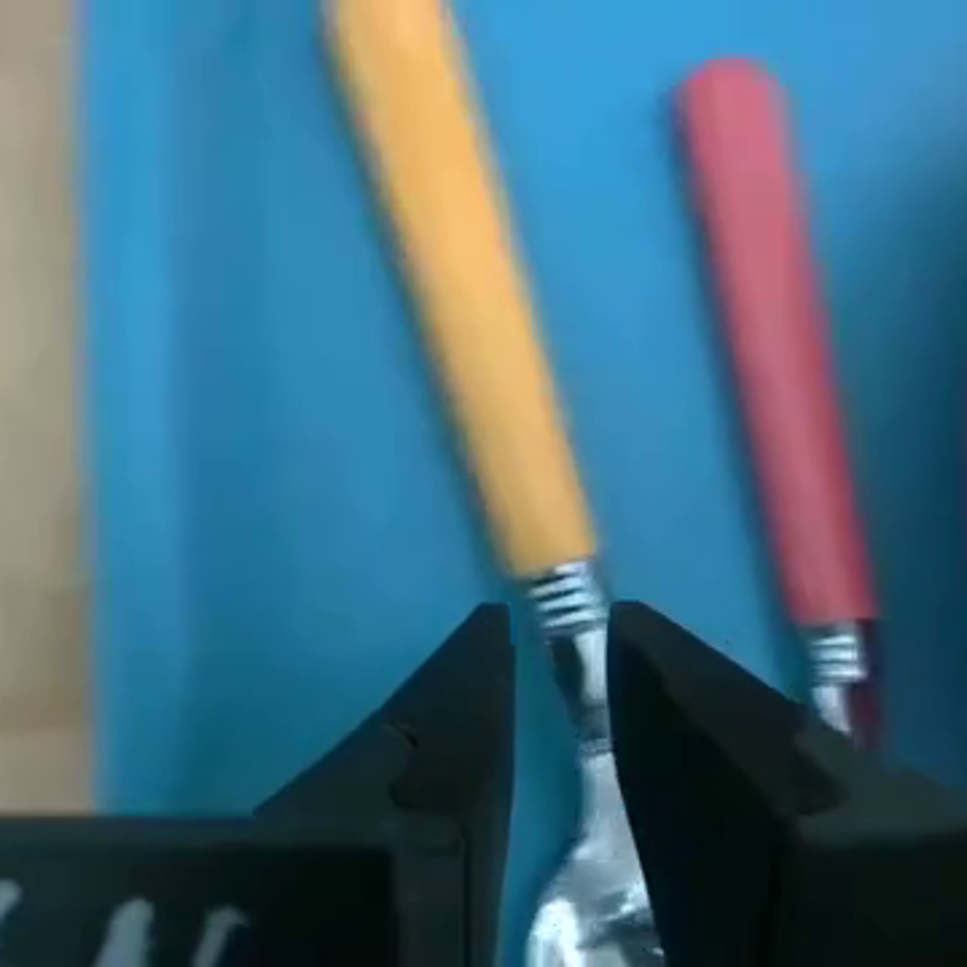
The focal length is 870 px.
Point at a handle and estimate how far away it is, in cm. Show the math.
Position in the image: (731, 103)
Edge pixels: (722, 63), (836, 621)
Span in the image = sqrt((836 - 722)^2 + (621 - 63)^2) = 570 px
Physical span ≈ 9.3 cm
Depth = focal length * physical span / span in the image = 870 * 9.3 / 570 = 14.2 cm
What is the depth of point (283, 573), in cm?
11.5
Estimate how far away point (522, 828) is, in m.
0.117
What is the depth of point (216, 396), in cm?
11.5
